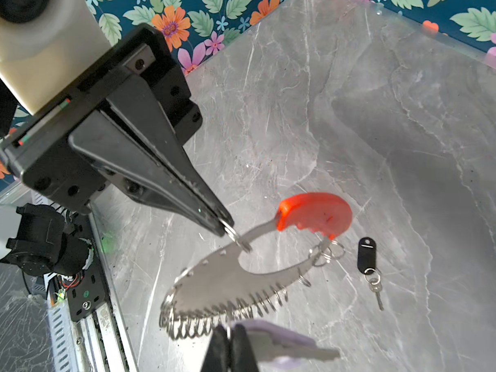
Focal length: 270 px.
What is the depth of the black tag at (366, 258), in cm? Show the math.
Actual size: about 4.8 cm
Opposite edges: (366, 237), (366, 274)
Size in the image = 274 - 237 = 37 px
Distance from the camera = focal length * actual size / size in the image = 270 * 4.8 / 37 = 35.0 cm
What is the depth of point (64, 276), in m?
0.49
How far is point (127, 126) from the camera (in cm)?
13.2
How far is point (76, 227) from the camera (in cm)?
53.8
